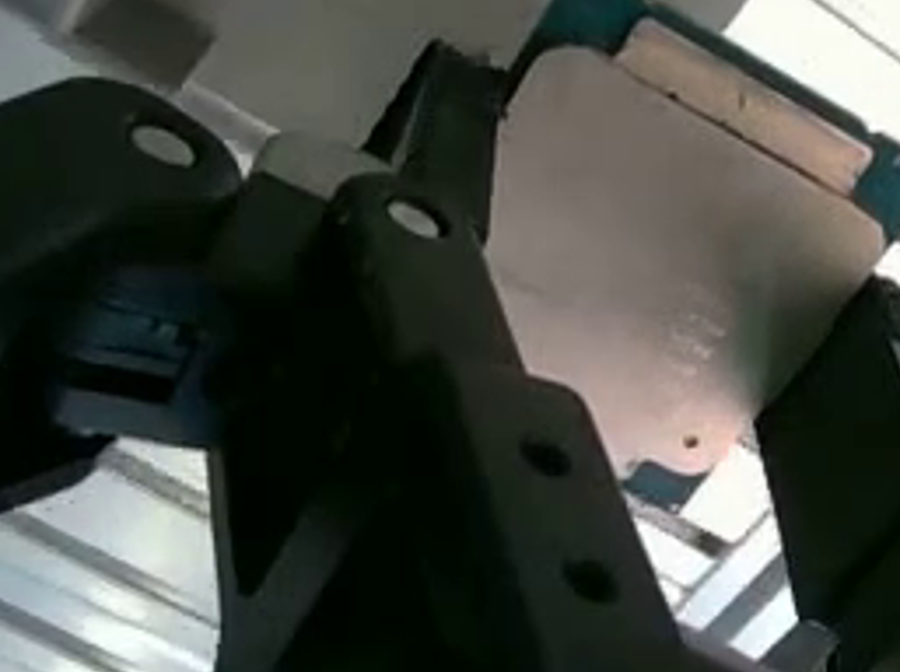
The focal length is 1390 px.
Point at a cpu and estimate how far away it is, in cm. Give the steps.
Pixel: (681, 257)
Edges: (501, 115), (816, 349)
Size in the image = sqrt((816 - 501)^2 + (349 - 115)^2) = 392 px
True size: about 4.4 cm
Distance = focal length * true size / size in the image = 1390 * 4.4 / 392 = 15.6 cm
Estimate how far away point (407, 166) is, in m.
0.126
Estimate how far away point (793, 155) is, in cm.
14.5
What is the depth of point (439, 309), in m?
0.102
